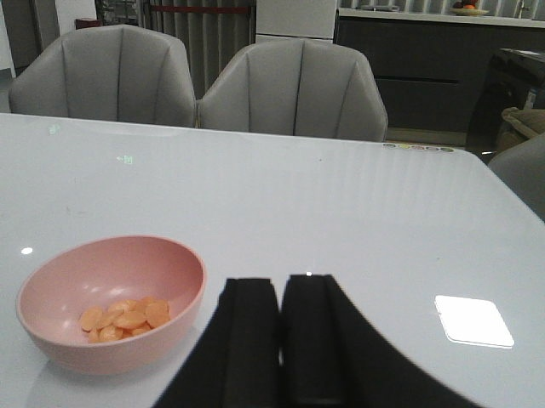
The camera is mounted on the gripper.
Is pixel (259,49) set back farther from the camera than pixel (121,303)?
yes
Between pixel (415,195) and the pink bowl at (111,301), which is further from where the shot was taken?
Pixel (415,195) is more distant.
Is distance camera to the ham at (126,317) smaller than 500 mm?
yes
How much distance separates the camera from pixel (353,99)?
The camera is 1059 mm from pixel (353,99).
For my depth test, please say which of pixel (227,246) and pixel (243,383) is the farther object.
Pixel (227,246) sits farther back.
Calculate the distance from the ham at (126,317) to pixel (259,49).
Estimated: 936 mm.
